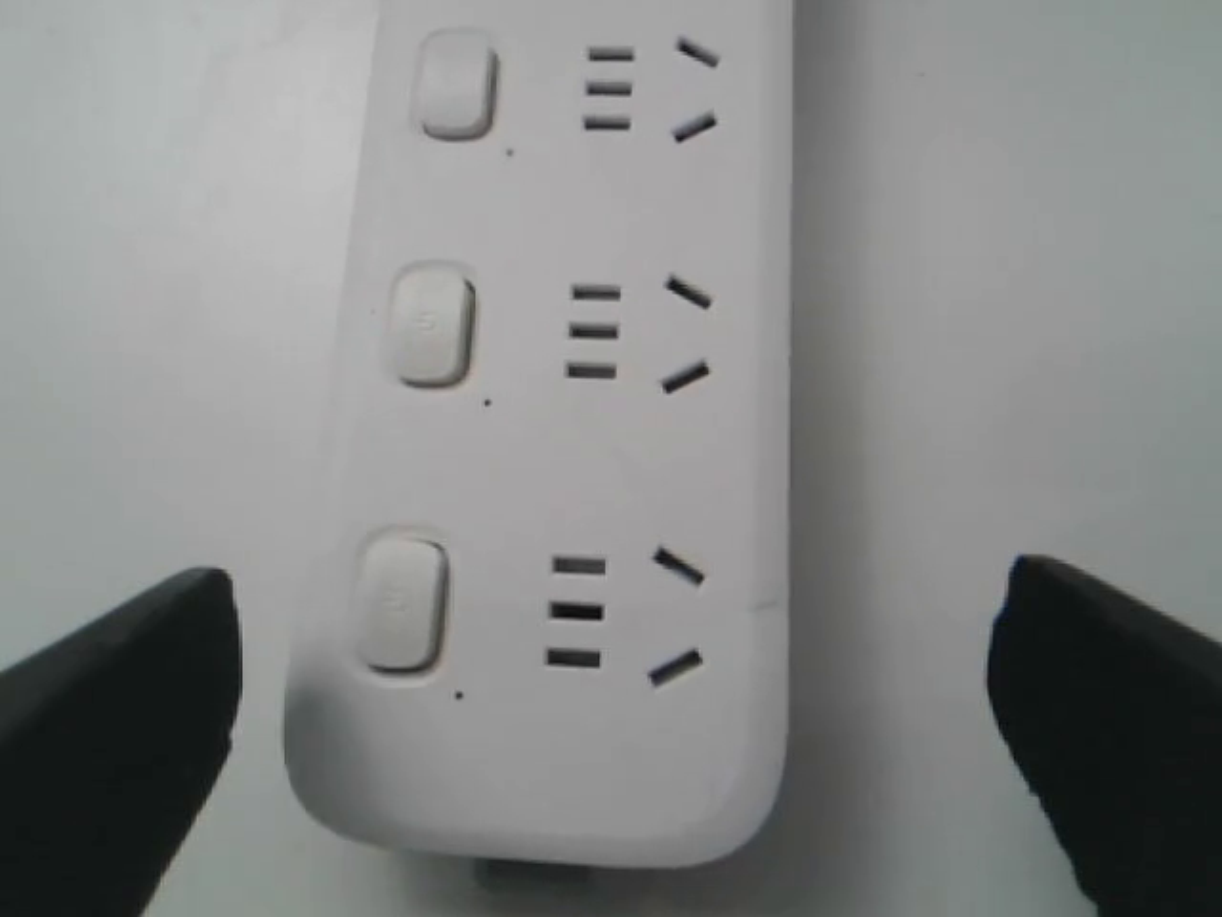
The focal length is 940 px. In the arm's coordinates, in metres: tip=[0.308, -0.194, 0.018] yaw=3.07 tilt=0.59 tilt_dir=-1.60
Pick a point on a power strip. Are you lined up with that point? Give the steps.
Power strip: at (573, 442)
Where the gripper would land: (620, 666)
Error right in the picture ≈ -0.006 m
Error up in the picture ≈ 0.029 m
Picture right, in the arm's axes = (cos(yaw), sin(yaw)) = (cos(3.07), sin(3.07)) = (-0.997, 0.072)
Picture up, in the arm's axes = (-sin(yaw), cos(yaw)) = (-0.072, -0.997)
Move = error right × picture right + error up × picture up = -0.006 × (-0.997, 0.072) + 0.029 × (-0.072, -0.997) = (0.004, -0.029) m
New position = tip + move = (0.308, -0.194) + (0.004, -0.029) = (0.312, -0.223) m
Distance to move = √(0.004² + (-0.029)²) = 0.029 m
Lined up (within 0.02 m)? 0.029 ≥ 0.02, so no
